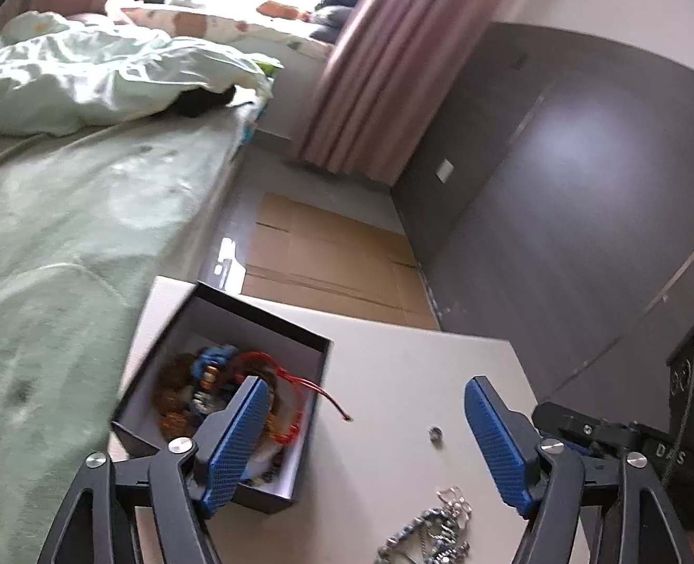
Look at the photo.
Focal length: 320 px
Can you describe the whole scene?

A gripper with blue pads reaches over a white tabletop holding a dark box of beaded jewellery, with more beads lying outside it. A bed with pale green bedding is on the left, and a dark panelled wall is on the right. Behind the table there is cardboard on the floor and a pinkish curtain.

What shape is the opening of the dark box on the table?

Roughly square

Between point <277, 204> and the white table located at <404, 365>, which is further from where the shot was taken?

point <277, 204>

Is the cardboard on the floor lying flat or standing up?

Lying flat

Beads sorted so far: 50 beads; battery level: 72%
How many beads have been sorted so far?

50 beads have been sorted so far.

